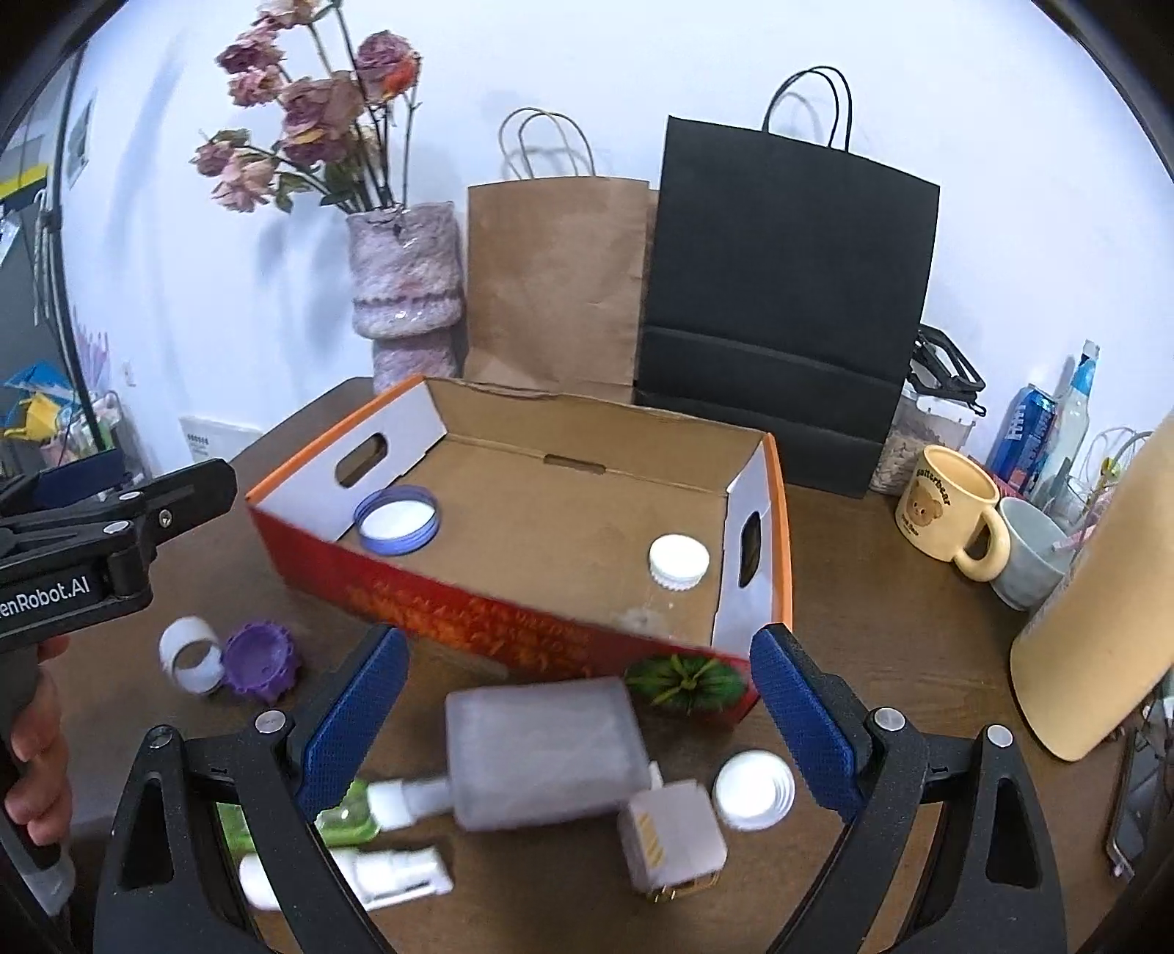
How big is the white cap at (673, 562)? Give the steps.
Physical size ≈ 4.1 cm
Edges: (649, 562), (709, 562)
Size in pixels = 709 − 649 = 60 px
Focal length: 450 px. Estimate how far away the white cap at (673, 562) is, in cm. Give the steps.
Distance from the camera = focal length × physical size / size in pixels = 450 × 4.1 / 60 = 30.7 cm
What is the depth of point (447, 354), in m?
0.498
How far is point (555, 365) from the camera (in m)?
0.453
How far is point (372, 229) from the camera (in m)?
0.360
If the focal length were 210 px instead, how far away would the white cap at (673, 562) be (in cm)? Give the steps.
Distance from the camera = focal length × physical size / size in pixels = 210 × 4.1 / 60 = 14.3 cm
